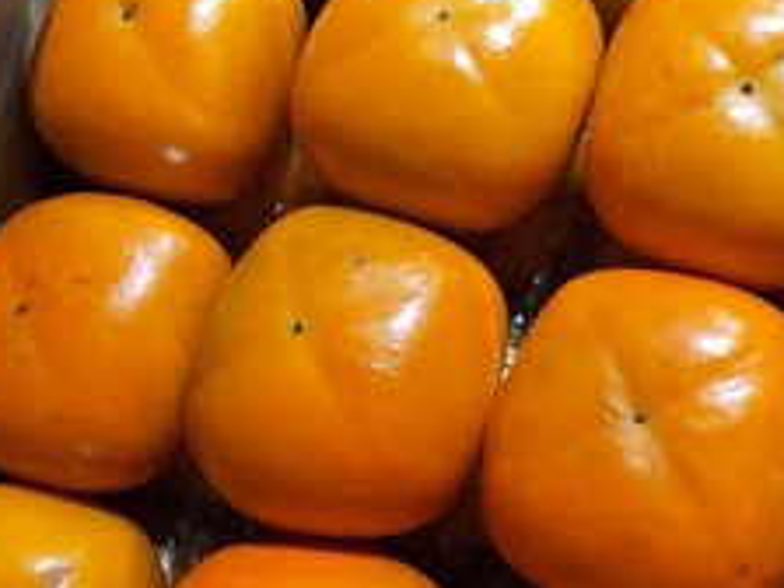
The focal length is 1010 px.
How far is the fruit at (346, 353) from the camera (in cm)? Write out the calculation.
Edge pixels: (346, 208), (346, 539)
True span ≈ 8.6 cm
Span in pixels = 539 - 208 = 331 px
Depth = focal length * true span / span in pixels = 1010 * 8.6 / 331 = 26.2 cm
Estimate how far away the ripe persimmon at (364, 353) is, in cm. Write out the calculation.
Edge pixels: (345, 208), (345, 539)
True span ≈ 8.6 cm
Span in pixels = 539 - 208 = 331 px
Depth = focal length * true span / span in pixels = 1010 * 8.6 / 331 = 26.2 cm
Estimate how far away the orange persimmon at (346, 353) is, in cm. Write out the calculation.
Edge pixels: (346, 208), (346, 539)
True span ≈ 8.6 cm
Span in pixels = 539 - 208 = 331 px
Depth = focal length * true span / span in pixels = 1010 * 8.6 / 331 = 26.2 cm
